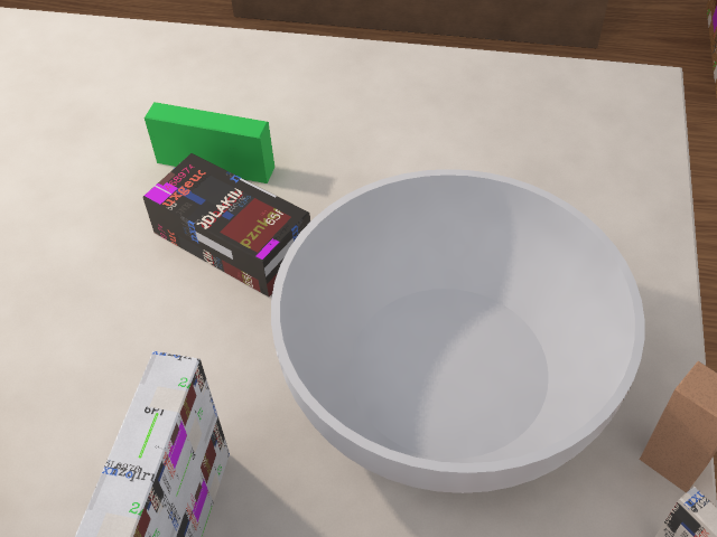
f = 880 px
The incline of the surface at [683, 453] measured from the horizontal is 90 degrees.
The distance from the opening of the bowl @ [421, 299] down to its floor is 6.5 centimeters.
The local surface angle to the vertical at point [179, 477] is 0 degrees.
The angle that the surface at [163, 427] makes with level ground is 0 degrees.
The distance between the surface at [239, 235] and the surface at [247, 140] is 7.9 centimeters.
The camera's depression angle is 52 degrees.
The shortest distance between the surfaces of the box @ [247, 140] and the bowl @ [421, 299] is 9.6 centimeters.
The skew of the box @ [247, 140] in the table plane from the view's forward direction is 73 degrees.
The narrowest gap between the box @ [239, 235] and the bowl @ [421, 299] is 2.8 centimeters.
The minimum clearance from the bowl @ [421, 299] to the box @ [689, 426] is 1.8 centimeters.
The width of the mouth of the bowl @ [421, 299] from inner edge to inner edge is 18.1 centimeters.
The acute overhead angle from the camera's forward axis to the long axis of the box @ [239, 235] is 54 degrees.
